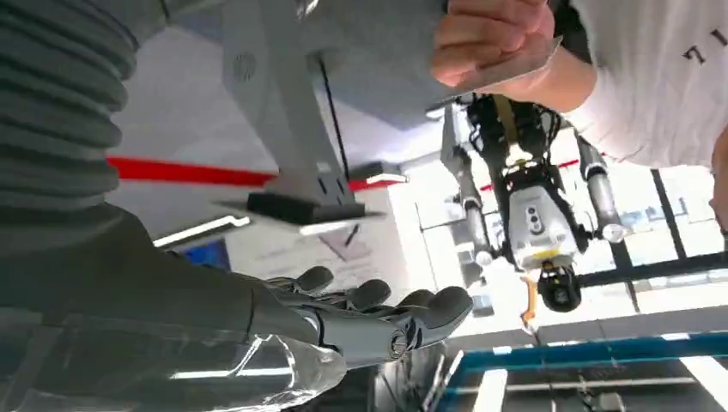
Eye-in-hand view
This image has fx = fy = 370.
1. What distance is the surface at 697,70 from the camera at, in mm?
About 663 millimetres.
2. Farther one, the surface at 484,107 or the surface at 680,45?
The surface at 484,107 is further.
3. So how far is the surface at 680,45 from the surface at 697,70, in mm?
approx 56 millimetres
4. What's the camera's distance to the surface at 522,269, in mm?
Maybe 1770 millimetres.
